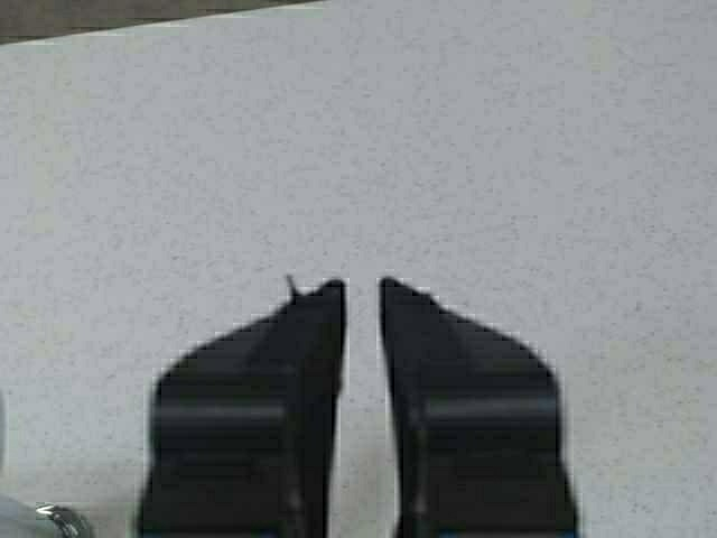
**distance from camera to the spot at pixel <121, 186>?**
0.469 m.

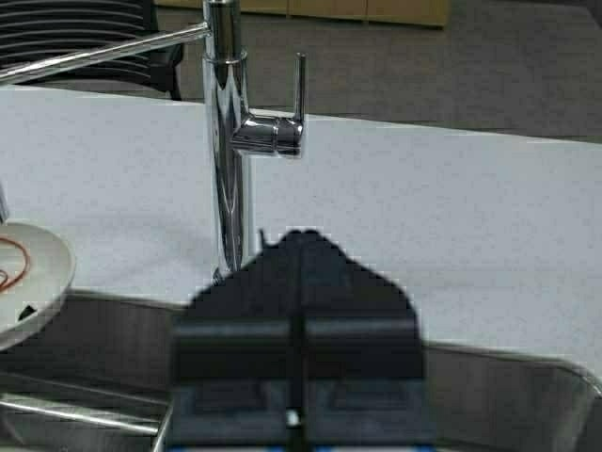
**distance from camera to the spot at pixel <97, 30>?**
1.393 m.

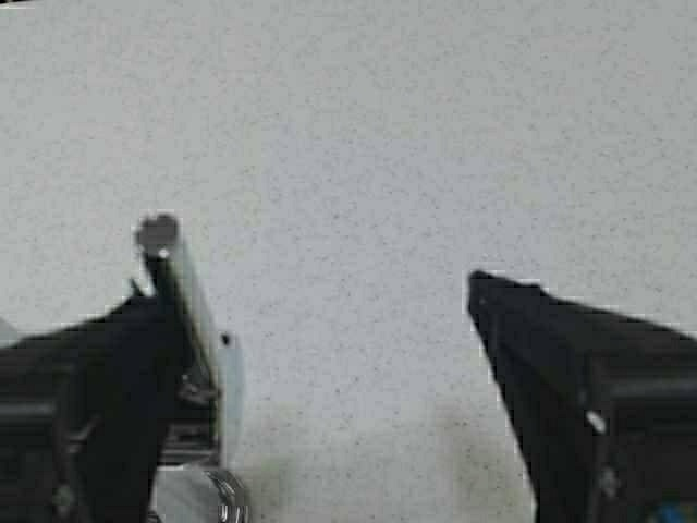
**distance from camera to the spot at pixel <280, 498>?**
0.318 m.

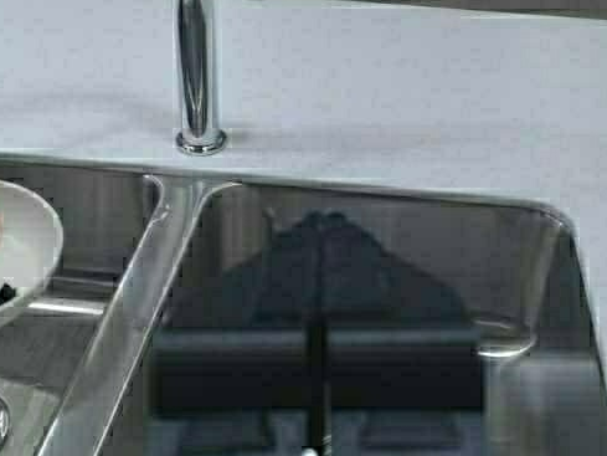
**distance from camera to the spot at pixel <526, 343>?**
0.717 m.

